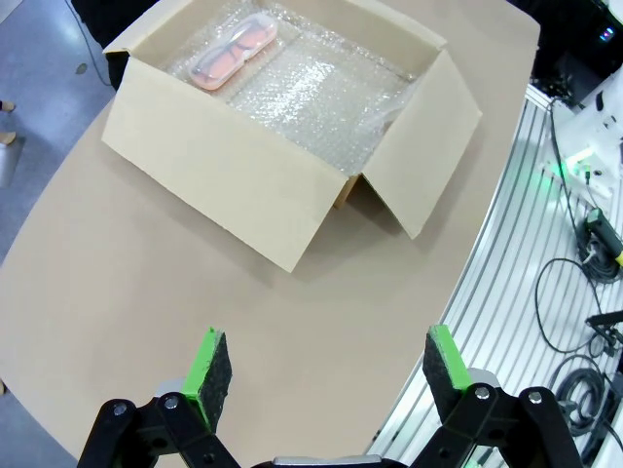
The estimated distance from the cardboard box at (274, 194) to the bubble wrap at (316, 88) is 215 millimeters.
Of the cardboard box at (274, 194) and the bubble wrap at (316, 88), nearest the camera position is the cardboard box.
